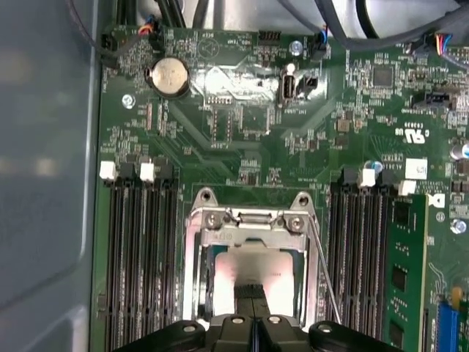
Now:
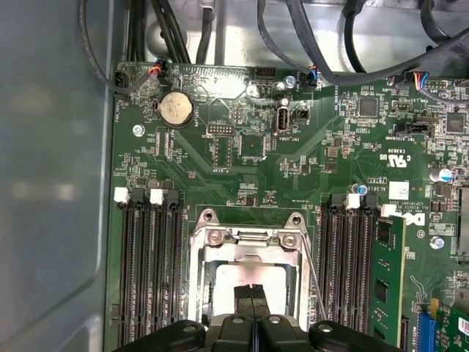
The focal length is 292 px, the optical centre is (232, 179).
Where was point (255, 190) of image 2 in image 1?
[258, 167]
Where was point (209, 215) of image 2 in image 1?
[207, 196]
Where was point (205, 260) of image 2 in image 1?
[202, 245]
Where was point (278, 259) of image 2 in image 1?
[283, 243]
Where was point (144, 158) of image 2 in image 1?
[135, 131]
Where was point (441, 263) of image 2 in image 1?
[463, 249]
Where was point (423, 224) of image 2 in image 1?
[443, 205]
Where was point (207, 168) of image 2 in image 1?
[204, 143]
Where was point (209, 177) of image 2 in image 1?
[206, 153]
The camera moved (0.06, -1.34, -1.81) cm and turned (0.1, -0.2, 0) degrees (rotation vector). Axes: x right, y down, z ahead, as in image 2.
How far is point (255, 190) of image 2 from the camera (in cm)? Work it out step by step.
In image 1: (258, 167)
Lens distortion: small
Corrected for the turn = (258, 167) rotated by (-0.1, 0.2, 0) degrees = (259, 168)
Shift in y = 168 - 190 = -22 px
Pixels from centre = 168 - 179 = -11 px
Depth = (focal length × move down - pixels from centre × move ahead) / shift = (292 × (-1.34) - (-11) × (-1.81)) / (-22) = (-391.28 - 19.91) / (-22) = -411.19 / (-22) = 18.7 cm
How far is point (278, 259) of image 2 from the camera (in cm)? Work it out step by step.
In image 1: (283, 243)
Lens distortion: small
Corrected for the turn = (283, 243) rotated by (-0.1, 0.2, 0) degrees = (284, 244)
Shift in y = 244 - 259 = -15 px
Pixels from centre = 244 - 179 = 65 px
Depth = (focal length × move down - pixels from centre × move ahead) / shift = (292 × (-1.34) - 65 × (-1.81)) / (-15) = (-391.28 - (-117.65)) / (-15) = -273.63 / (-15) = 18.2 cm
